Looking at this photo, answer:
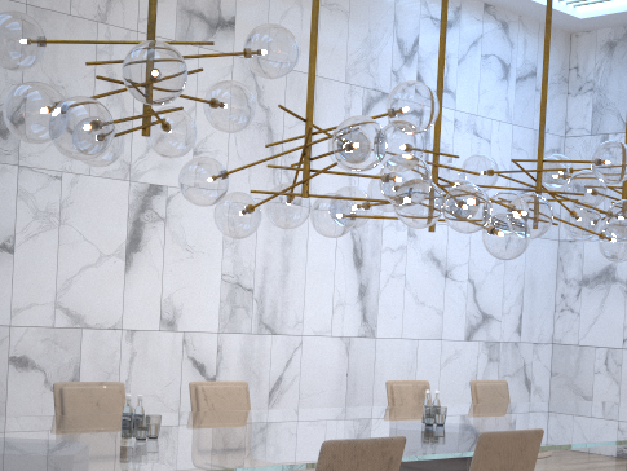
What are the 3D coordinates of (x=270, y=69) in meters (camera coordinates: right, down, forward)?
(-0.21, -0.84, 5.98)

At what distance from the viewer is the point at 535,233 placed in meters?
6.93

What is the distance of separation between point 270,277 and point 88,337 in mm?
1981

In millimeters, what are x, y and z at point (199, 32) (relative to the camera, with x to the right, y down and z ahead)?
(-986, -1760, 10328)

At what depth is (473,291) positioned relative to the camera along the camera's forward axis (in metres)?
12.7

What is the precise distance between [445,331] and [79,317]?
445cm

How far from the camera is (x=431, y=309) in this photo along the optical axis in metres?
12.3

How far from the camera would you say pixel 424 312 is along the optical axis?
12.2 m

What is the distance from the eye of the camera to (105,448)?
5.29 m

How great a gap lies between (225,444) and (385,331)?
627 cm

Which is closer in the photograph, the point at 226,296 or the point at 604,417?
the point at 604,417

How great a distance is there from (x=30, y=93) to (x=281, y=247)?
18.8ft

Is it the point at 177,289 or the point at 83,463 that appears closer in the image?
the point at 83,463

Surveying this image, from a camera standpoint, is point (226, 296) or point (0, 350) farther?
point (226, 296)

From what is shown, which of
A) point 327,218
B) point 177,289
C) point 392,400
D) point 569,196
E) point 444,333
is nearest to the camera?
point 327,218

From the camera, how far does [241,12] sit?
10.6 metres

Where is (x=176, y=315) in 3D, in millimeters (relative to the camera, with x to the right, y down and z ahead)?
(-1195, 701, 10117)

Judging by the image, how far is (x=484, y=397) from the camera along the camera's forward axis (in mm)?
9523

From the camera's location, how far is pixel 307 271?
36.5 feet

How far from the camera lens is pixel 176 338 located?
10116 millimetres

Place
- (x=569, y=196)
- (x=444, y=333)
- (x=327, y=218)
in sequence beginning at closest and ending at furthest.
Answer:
(x=327, y=218) < (x=569, y=196) < (x=444, y=333)

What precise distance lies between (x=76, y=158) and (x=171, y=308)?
500 cm

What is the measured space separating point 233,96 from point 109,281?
3855 millimetres
